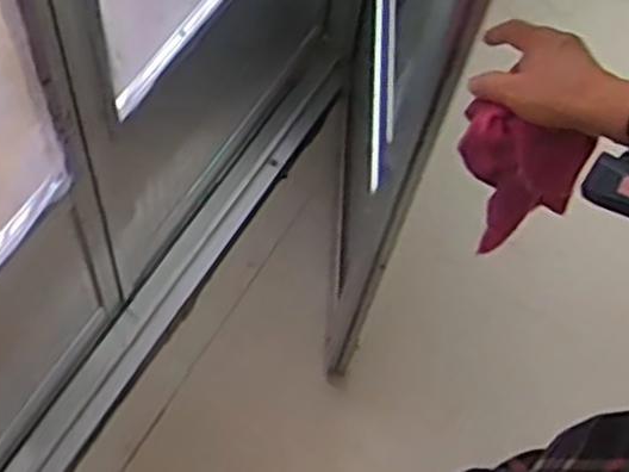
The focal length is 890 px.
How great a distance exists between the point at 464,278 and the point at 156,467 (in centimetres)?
59.0

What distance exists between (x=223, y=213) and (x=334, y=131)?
28.1cm

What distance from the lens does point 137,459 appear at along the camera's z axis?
1.413 metres

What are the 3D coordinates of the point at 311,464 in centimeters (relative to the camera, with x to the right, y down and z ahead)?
(-0.5, 37.6, 146.3)

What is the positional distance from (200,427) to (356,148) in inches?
24.34

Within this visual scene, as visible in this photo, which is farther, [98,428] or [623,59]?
[623,59]

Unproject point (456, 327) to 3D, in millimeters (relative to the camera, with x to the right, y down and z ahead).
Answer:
(239, 153, 1500)

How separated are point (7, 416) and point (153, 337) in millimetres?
276

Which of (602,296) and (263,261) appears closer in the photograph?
(602,296)

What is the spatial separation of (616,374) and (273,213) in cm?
65.8

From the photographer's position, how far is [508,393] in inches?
58.70

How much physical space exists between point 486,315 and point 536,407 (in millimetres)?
171

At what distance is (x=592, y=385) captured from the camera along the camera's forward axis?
1481 mm

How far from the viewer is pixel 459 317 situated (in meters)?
1.501

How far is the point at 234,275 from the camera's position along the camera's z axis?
1.580 m

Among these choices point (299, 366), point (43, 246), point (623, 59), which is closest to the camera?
point (43, 246)

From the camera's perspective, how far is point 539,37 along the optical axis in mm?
690

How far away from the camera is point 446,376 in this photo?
149.6cm

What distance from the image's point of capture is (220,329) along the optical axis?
1543mm

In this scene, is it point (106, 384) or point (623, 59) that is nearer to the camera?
point (106, 384)

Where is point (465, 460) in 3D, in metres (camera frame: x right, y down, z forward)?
(0.246, 0.367, 1.458)

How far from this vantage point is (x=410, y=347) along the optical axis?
1501 mm

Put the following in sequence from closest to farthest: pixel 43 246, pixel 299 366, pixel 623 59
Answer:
pixel 43 246 → pixel 299 366 → pixel 623 59
